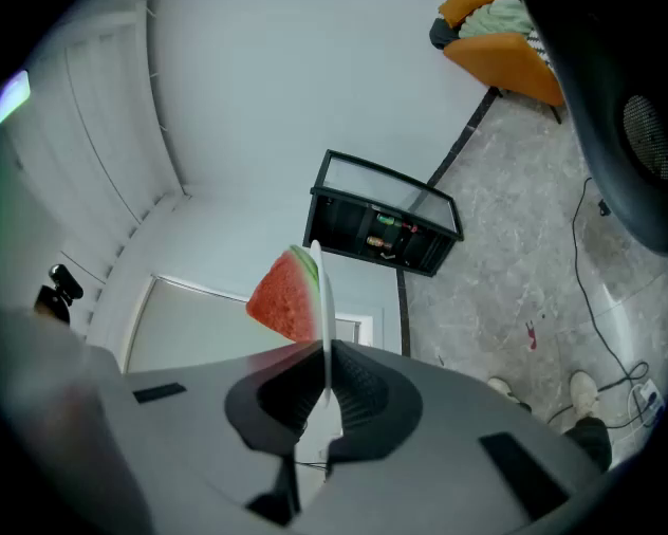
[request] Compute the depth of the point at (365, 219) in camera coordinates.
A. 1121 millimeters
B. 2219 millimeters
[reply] A
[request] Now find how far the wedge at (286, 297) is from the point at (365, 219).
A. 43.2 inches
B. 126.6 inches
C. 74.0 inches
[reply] A
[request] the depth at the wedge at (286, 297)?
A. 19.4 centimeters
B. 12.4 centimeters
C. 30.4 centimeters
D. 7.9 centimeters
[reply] B
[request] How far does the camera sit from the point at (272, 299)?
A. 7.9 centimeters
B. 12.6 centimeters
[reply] B
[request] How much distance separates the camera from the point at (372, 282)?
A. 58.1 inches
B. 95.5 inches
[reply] A
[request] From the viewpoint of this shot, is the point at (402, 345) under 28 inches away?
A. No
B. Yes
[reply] A
